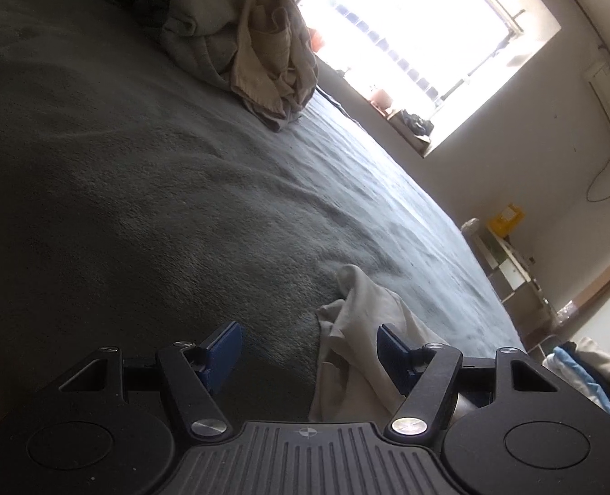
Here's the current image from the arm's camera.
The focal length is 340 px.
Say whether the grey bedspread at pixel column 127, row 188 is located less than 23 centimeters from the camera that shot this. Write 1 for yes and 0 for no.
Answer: 1
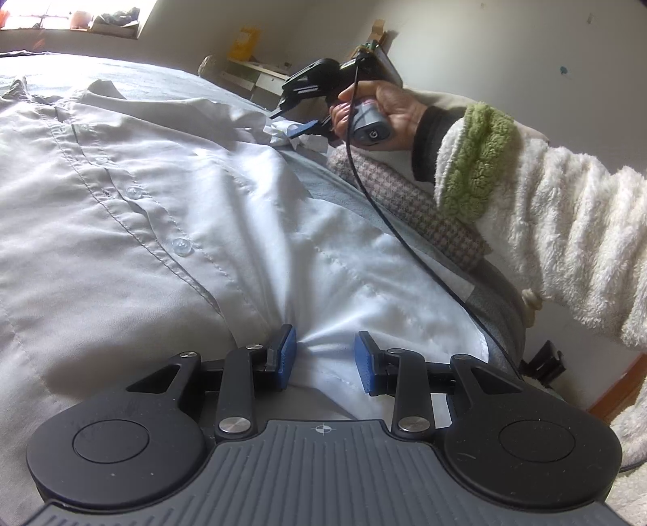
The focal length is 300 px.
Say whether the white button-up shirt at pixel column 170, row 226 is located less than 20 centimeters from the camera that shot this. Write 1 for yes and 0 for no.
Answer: 1
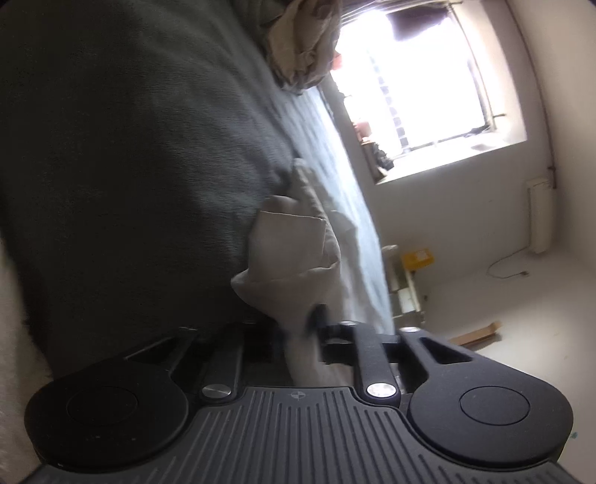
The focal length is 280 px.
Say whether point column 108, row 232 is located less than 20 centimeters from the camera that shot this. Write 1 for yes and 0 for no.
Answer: 1
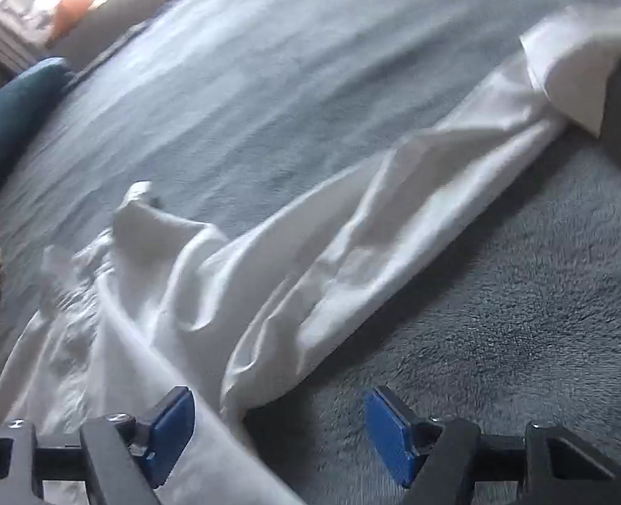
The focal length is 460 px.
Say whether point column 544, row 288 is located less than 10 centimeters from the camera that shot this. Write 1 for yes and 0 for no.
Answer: 0
